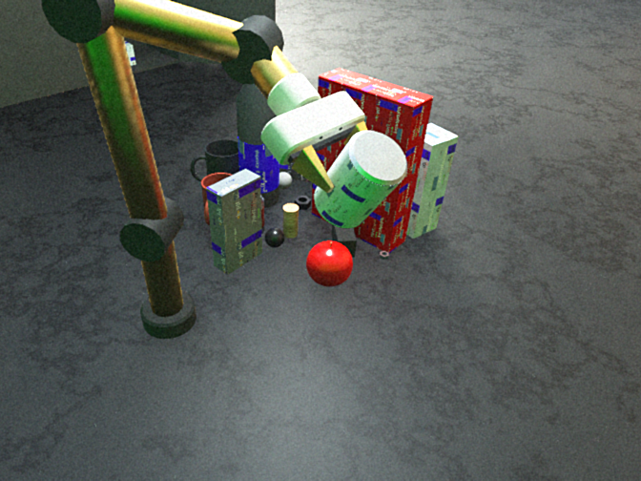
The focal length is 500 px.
A straight line from the can near 361,178 to point 313,38 would be 1.836 metres long.
Depth comparison of the can near 361,178 and point 313,38: the farther is point 313,38.
Out of point 403,415 and the box near 236,220, closest to the camera is point 403,415.
Looking through the camera, the cylinder near 290,220 is about 0.993 metres away.
Measured point to point, the cylinder near 290,220 and the box near 236,220 are 0.152 metres apart.
The estimated depth of point 441,179 from the camera is 0.988 metres.
